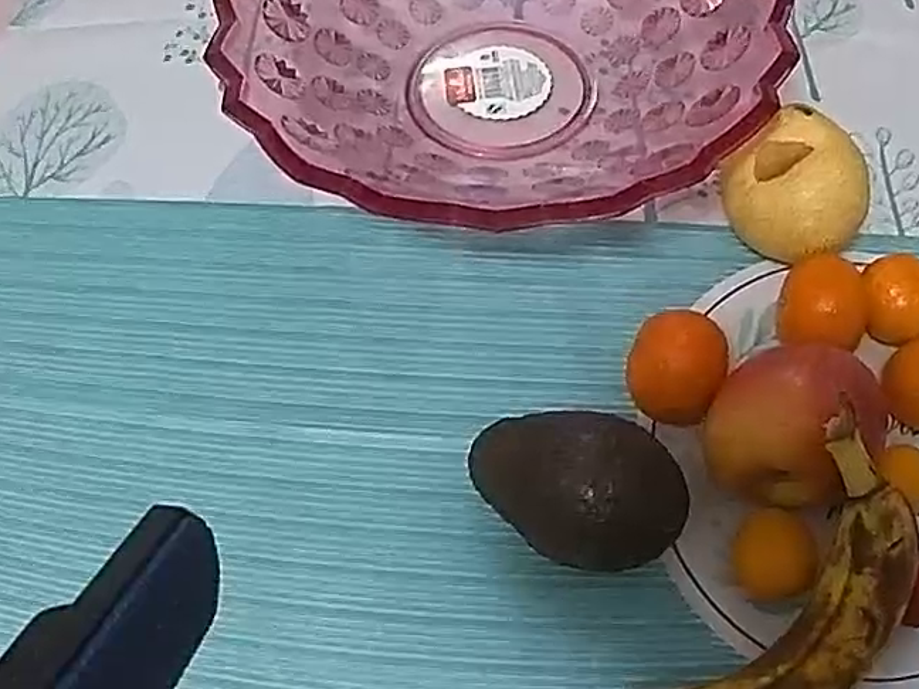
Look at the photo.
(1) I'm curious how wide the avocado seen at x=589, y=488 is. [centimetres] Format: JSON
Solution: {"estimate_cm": 7.0}
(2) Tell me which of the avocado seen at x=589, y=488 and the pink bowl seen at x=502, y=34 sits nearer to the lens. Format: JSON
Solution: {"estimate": "avocado"}
